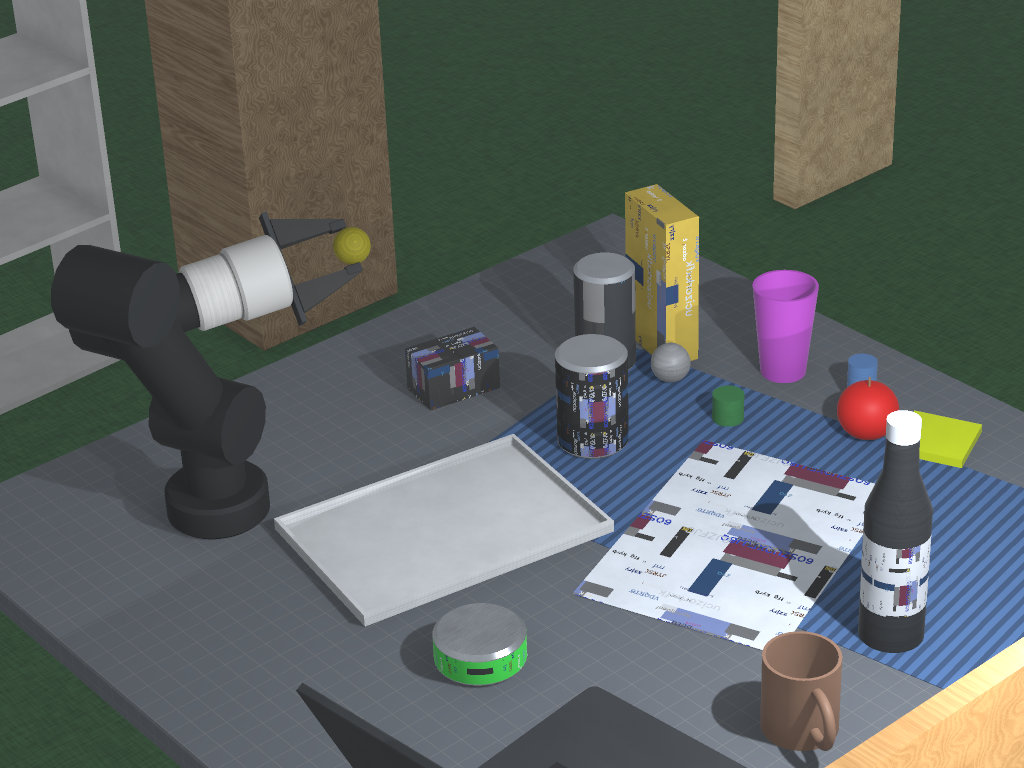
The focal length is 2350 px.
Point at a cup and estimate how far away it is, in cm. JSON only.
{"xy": [784, 322], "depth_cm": 248.0}
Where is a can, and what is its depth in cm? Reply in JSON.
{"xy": [592, 396], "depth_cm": 237.0}
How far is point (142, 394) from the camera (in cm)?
395.3
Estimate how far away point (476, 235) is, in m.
4.400
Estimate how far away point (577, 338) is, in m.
2.406
